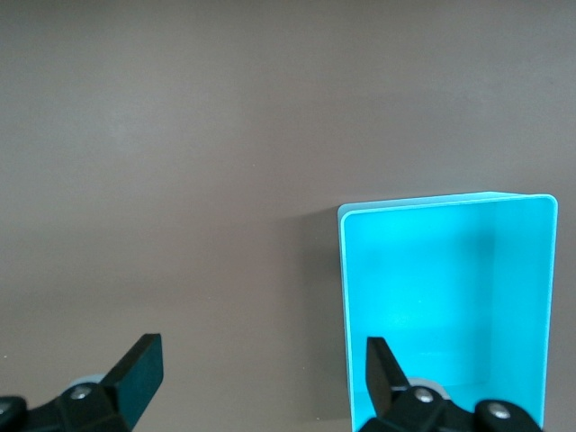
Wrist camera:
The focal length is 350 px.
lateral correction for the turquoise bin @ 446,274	right
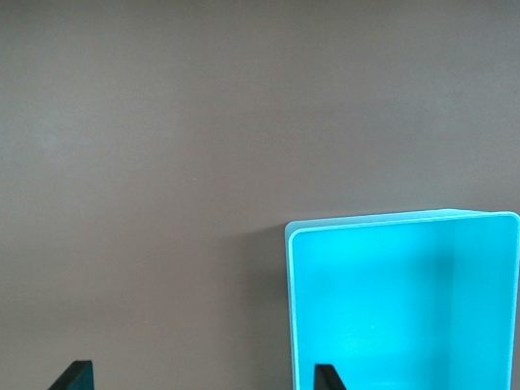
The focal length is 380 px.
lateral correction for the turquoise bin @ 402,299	right
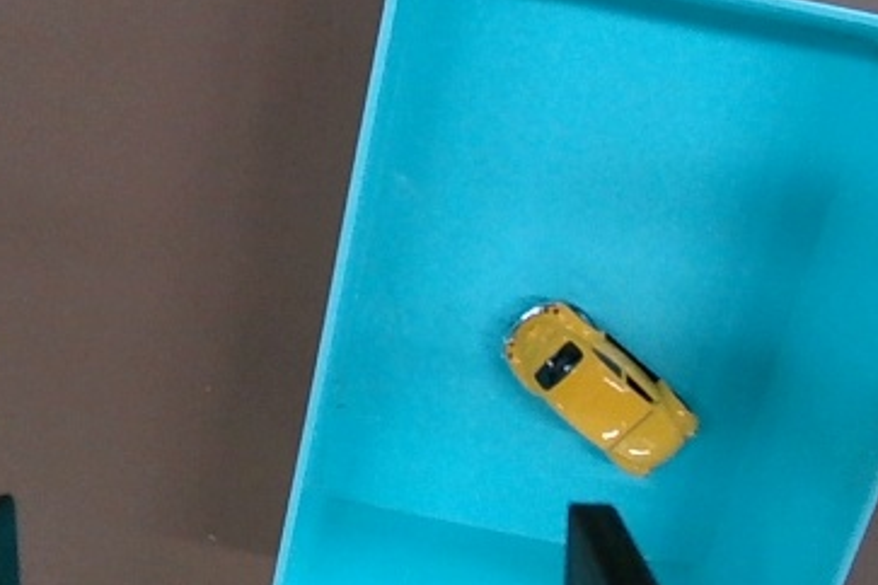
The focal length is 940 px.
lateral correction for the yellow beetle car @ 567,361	right
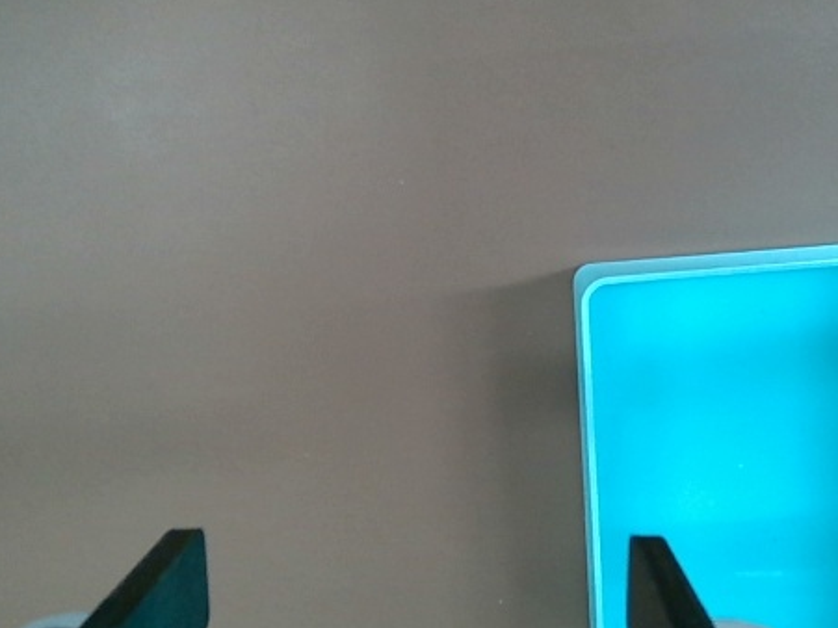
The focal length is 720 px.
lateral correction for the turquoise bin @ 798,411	right
